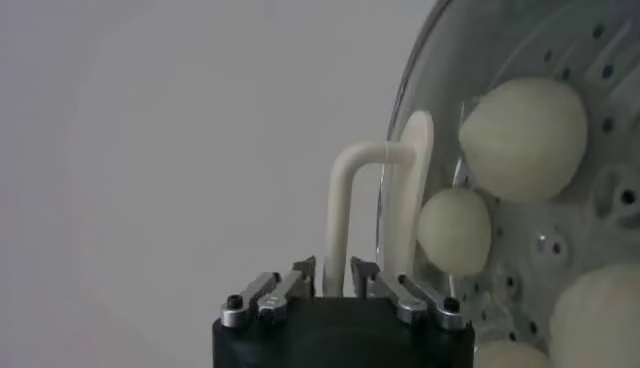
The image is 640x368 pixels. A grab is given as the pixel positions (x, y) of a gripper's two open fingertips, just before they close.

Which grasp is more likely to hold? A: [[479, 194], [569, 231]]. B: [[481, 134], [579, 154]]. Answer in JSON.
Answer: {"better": "B", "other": "slips"}

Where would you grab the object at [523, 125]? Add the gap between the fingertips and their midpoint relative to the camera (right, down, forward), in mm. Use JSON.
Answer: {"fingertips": [[489, 194], [555, 77]], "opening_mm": 88, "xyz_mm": [128, -27, 213]}

